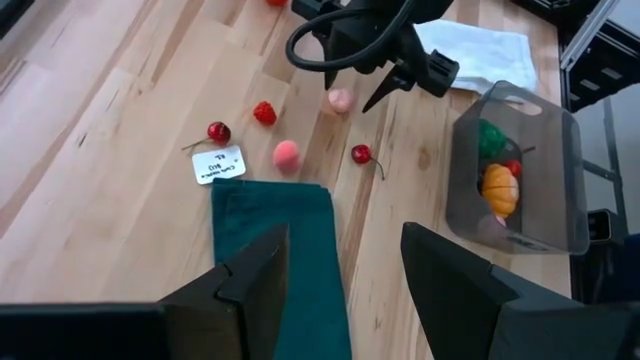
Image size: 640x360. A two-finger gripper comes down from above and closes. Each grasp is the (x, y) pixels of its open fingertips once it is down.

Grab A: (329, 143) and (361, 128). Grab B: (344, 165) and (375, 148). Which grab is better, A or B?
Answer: B

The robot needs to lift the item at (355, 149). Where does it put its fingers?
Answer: [[352, 137], [365, 175]]

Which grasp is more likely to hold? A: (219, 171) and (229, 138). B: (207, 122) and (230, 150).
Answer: B

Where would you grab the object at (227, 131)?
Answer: [[212, 152], [225, 121]]

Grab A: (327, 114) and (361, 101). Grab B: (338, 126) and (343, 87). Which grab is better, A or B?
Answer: B

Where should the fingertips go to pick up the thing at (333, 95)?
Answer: [[314, 109], [351, 89]]

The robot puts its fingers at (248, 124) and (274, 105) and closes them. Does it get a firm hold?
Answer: Yes

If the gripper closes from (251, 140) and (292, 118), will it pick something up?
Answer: No

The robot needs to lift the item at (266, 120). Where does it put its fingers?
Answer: [[244, 110], [284, 124]]

